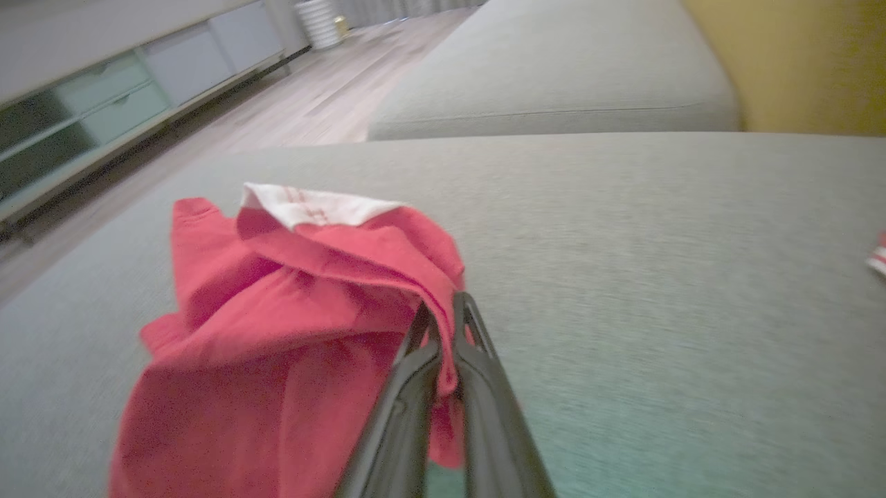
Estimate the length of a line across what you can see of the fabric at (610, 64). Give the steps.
True span ≈ 49.6 cm
Edges: (411, 70), (718, 62)
Span in pixels = sqrt((718 - 411)^2 + (70 - 62)^2) = 307 px
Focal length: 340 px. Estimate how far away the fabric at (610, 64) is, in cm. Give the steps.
Depth = focal length * true span / span in pixels = 340 * 49.6 / 307 = 54.9 cm
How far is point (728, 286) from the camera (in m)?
0.167
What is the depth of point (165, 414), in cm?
12.7
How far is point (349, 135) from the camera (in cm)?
145.9
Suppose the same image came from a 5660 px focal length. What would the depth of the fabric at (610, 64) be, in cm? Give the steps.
Depth = focal length * true span / span in pixels = 5660 * 49.6 / 307 = 914.4 cm
